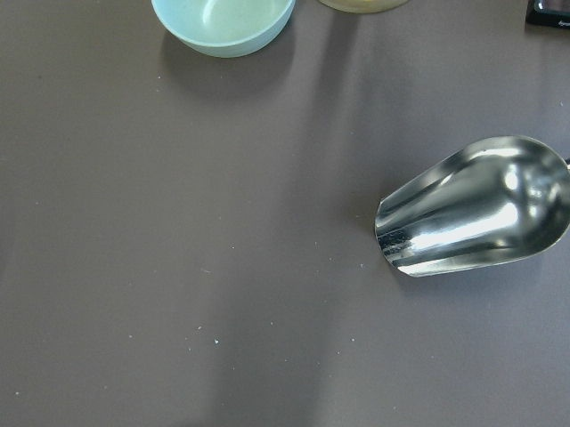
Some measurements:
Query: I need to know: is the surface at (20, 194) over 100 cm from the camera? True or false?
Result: false
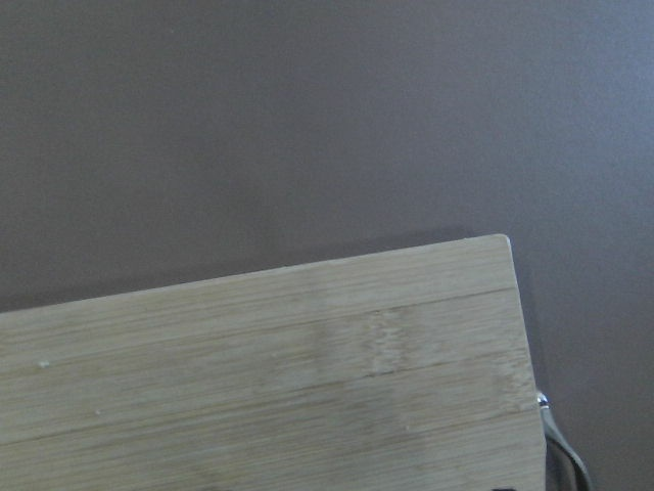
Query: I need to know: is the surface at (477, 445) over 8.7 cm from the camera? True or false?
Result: true
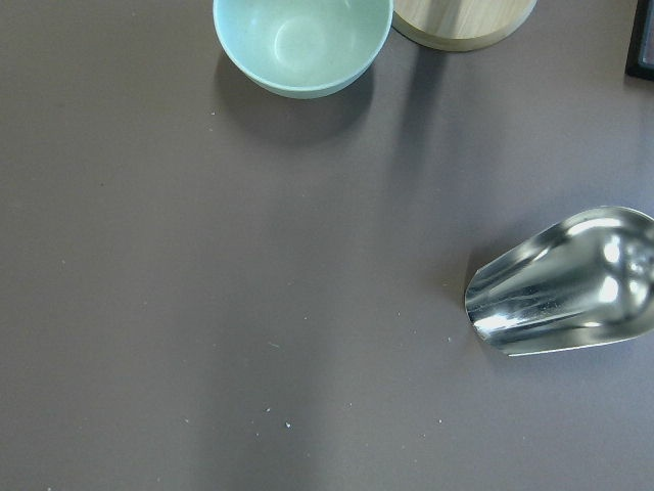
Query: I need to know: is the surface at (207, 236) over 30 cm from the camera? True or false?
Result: true
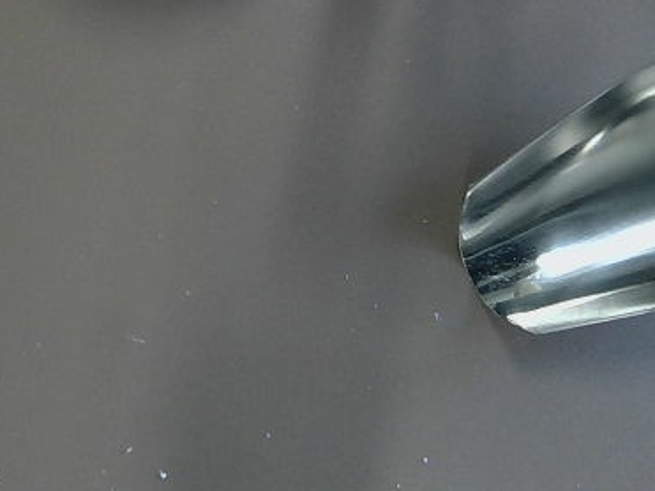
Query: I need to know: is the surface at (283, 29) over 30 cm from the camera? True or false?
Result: true
